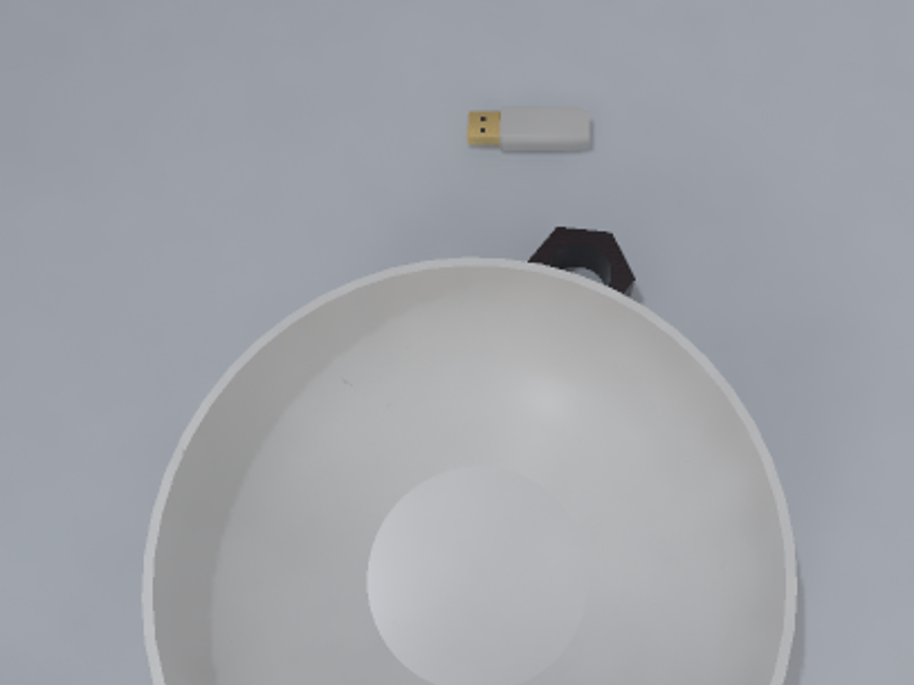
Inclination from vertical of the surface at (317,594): 62°
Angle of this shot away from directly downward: 22°
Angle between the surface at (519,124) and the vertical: 89°
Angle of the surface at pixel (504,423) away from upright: 63°
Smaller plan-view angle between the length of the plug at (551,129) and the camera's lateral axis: 2°
